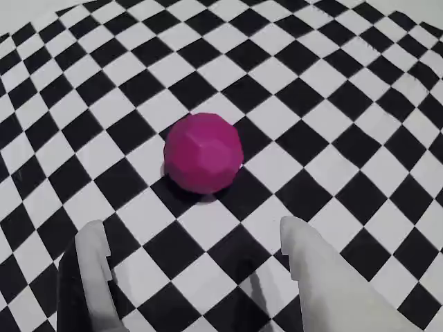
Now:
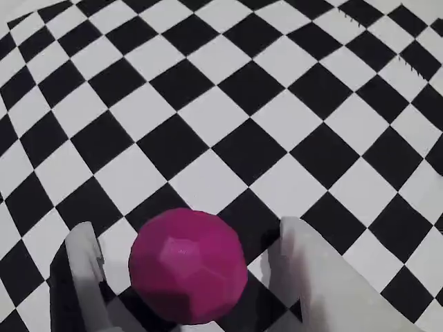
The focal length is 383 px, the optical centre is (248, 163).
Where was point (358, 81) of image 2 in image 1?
[325, 51]
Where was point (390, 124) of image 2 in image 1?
[347, 79]
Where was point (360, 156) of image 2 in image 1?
[325, 98]
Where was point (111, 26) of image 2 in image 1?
[146, 16]
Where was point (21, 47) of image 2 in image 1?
[72, 29]
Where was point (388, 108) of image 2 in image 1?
[347, 69]
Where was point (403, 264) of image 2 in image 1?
[359, 169]
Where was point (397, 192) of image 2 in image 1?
[353, 122]
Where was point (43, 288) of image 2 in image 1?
[90, 186]
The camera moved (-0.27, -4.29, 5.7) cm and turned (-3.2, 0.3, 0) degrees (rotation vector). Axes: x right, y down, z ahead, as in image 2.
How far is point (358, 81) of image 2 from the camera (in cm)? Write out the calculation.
Match in image 1: (325, 51)
Lens distortion: too large to triangulate
Depth ≈ 15.4 cm
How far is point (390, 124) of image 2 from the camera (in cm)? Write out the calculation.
Match in image 1: (347, 79)
Lens distortion: too large to triangulate
Depth ≈ 14.6 cm
